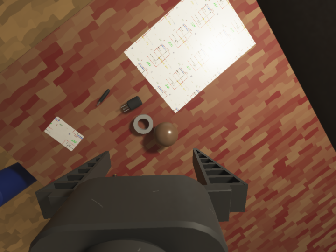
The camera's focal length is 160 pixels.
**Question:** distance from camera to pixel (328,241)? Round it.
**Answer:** around 24 inches

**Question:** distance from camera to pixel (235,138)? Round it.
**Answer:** around 19 inches

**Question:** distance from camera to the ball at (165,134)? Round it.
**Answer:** around 16 inches

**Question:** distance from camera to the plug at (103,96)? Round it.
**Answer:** around 16 inches

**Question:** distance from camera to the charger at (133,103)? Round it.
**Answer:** around 16 inches

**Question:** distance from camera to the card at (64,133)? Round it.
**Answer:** around 17 inches

